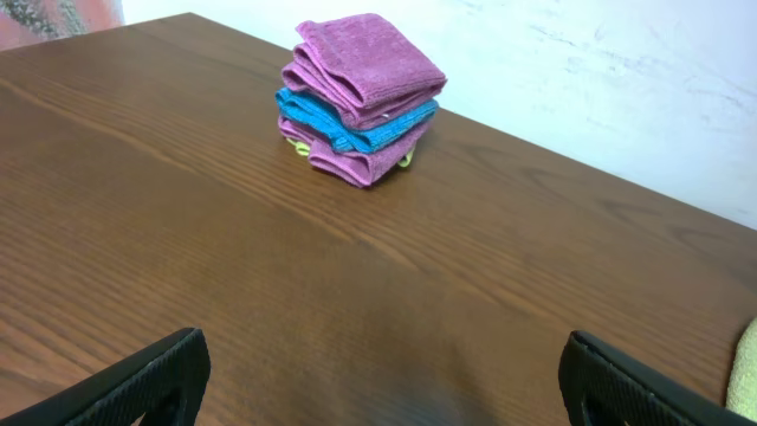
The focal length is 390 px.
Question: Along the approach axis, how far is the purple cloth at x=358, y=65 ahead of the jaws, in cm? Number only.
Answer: 30.5

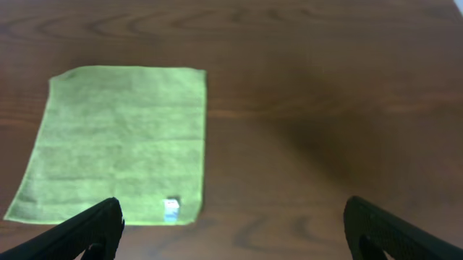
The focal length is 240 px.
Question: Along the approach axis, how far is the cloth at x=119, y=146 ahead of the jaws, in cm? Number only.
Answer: 30.0

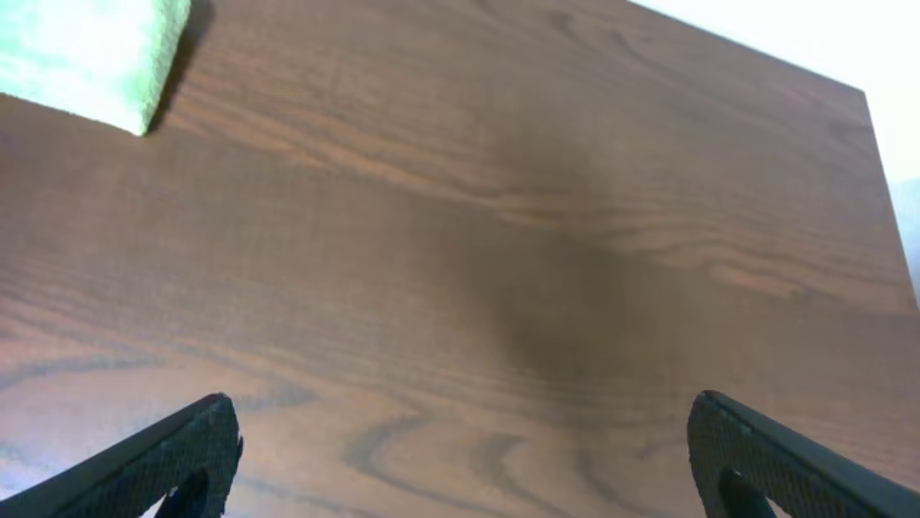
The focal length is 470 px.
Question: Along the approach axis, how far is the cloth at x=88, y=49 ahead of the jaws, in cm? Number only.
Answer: 29.3

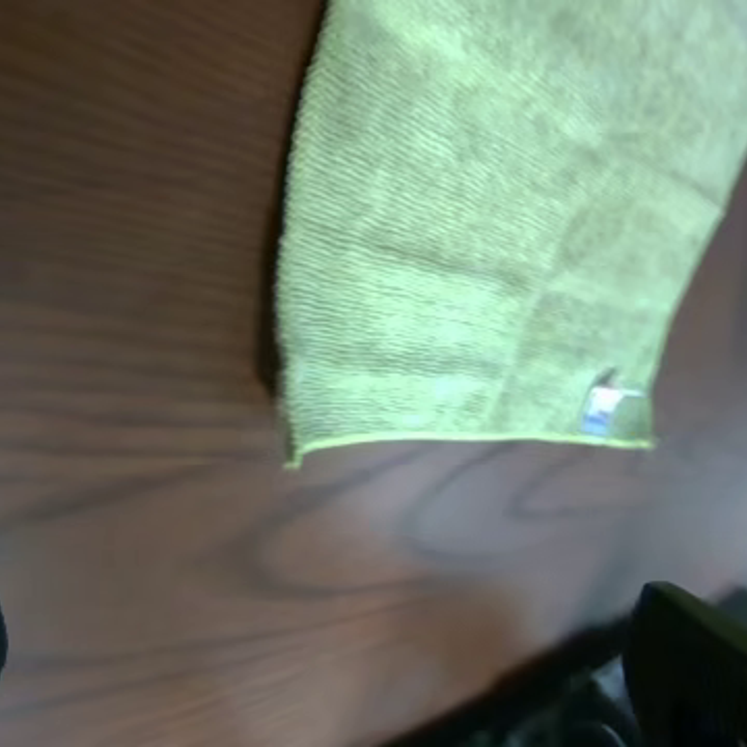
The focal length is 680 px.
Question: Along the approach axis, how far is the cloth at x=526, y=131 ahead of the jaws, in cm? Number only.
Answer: 18.6

